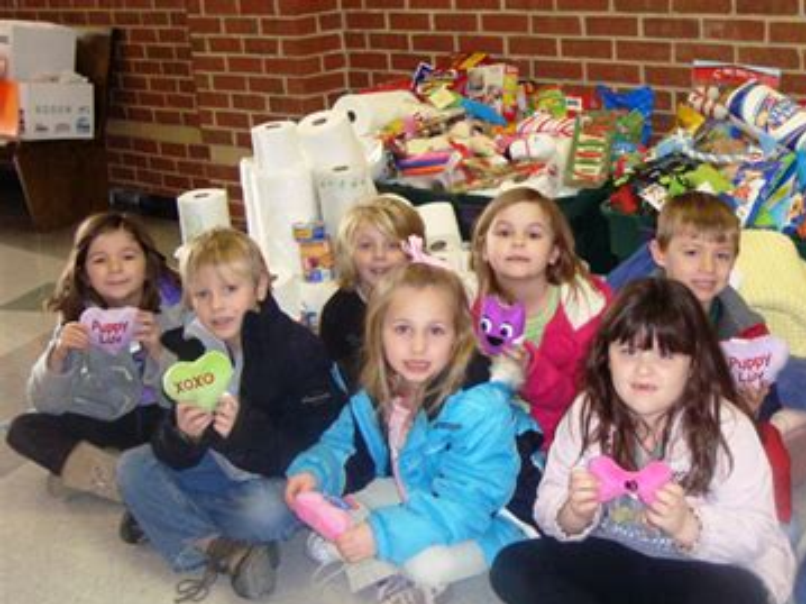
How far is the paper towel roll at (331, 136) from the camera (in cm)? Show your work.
Opposite edges: (299, 140), (360, 140)
Actual size ≈ 18.7 cm
Apparent size = 360 − 299 = 61 px
Focal length ≈ 1140 px
Depth = focal length × actual size / apparent size = 1140 × 18.7 / 61 = 349.5 cm
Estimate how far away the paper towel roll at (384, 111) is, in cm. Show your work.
Opposite edges: (333, 108), (420, 101)
Actual size ≈ 30.3 cm
Apparent size = √((420 − 333)² + (108 − 101)²) = 87 px
Depth = focal length × actual size / apparent size = 1140 × 30.3 / 87 = 397.0 cm
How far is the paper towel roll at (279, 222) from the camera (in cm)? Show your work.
Opposite edges: (282, 169), (297, 275)
Actual size ≈ 33.0 cm
Apparent size = √((297 − 282)² + (275 − 169)²) = 107 px
Depth = focal length × actual size / apparent size = 1140 × 33.0 / 107 = 351.6 cm
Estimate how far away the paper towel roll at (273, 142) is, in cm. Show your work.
Opposite edges: (251, 145), (299, 145)
Actual size ≈ 14.8 cm
Apparent size = 299 − 251 = 48 px
Depth = focal length × actual size / apparent size = 1140 × 14.8 / 48 = 351.5 cm
